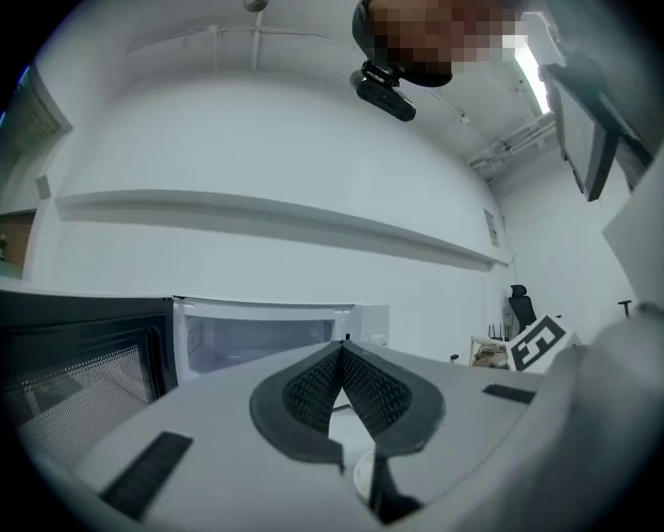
I'm trying to figure out how much farther back the spot at [331, 122] is than the spot at [199, 196]. Any idea? Answer: Around 28.6 centimetres.
How much more distant from the viewpoint is the spot at [444, 212] than the spot at [223, 187]? Answer: Around 52.6 centimetres.
Locate a microwave and estimate the distance from the camera (cm). Answer: [271, 337], 47.5 centimetres
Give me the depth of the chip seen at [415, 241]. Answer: No chip in view.
